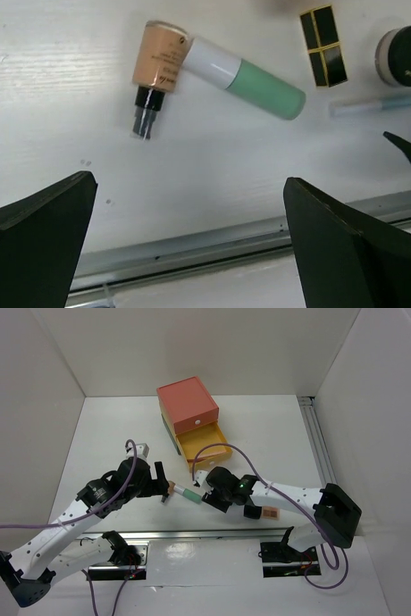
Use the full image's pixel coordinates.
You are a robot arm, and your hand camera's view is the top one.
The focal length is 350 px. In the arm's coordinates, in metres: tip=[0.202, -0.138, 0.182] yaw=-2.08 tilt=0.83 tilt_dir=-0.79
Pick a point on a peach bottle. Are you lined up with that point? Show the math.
Peach bottle: pixel (158, 66)
Going straight down, the gripper lands at: (142, 141)
Offset right in the image ≈ 0.010 m
Offset up in the image ≈ 0.064 m
Image right, in the arm's axes = (cos(yaw), sin(yaw)) = (cos(-2.08), sin(-2.08)) = (-0.487, -0.873)
Image up, in the arm's axes = (-sin(yaw), cos(yaw)) = (0.873, -0.487)
Move = offset right × image right + offset up × image up = 0.010 × (-0.487, -0.873) + 0.064 × (0.873, -0.487) = (0.051, -0.040) m
Goal = tip + move = (0.202, -0.138) + (0.051, -0.040) = (0.253, -0.178) m
Distance to move = √(0.051² + (-0.040)²) = 0.065 m
Lined up (within 0.02 m)? 0.065 ≥ 0.02, so no
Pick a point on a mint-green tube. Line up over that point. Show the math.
Mint-green tube: pixel (246, 78)
Going straight down, the gripper lands at: (142, 141)
Offset right in the image ≈ 0.087 m
Offset up in the image ≈ 0.055 m
Image right, in the arm's axes = (cos(yaw), sin(yaw)) = (cos(-2.08), sin(-2.08)) = (-0.487, -0.873)
Image up, in the arm's axes = (-sin(yaw), cos(yaw)) = (0.873, -0.487)
Move = offset right × image right + offset up × image up = 0.087 × (-0.487, -0.873) + 0.055 × (0.873, -0.487) = (0.006, -0.103) m
Goal = tip + move = (0.202, -0.138) + (0.006, -0.103) = (0.208, -0.241) m
Distance to move = √(0.006² + (-0.103)²) = 0.103 m
Already lined up (within 0.02 m)? 0.103 ≥ 0.02, so no
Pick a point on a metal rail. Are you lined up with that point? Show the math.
Metal rail: pixel (211, 240)
Going straight down, the gripper lands at: (142, 141)
Offset right in the image ≈ 0.068 m
Offset up in the image ≈ -0.101 m
Image right, in the arm's axes = (cos(yaw), sin(yaw)) = (cos(-2.08), sin(-2.08)) = (-0.487, -0.873)
Image up, in the arm's axes = (-sin(yaw), cos(yaw)) = (0.873, -0.487)
Move = offset right × image right + offset up × image up = 0.068 × (-0.487, -0.873) + (-0.101) × (0.873, -0.487) = (-0.121, -0.010) m
Goal = tip + move = (0.202, -0.138) + (-0.121, -0.010) = (0.081, -0.148) m
Distance to move = √((-0.121)² + (-0.010)²) = 0.121 m
Lined up (within 0.02 m)? 0.121 ≥ 0.02, so no
